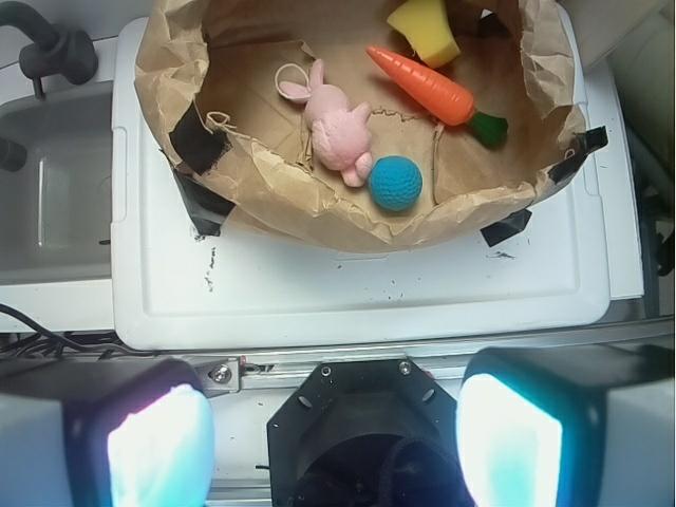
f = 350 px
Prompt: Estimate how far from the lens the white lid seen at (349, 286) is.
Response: 0.286 m

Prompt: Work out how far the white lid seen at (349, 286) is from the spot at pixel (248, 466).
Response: 0.171 m

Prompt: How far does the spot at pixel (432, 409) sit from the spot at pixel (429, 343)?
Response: 0.054 m

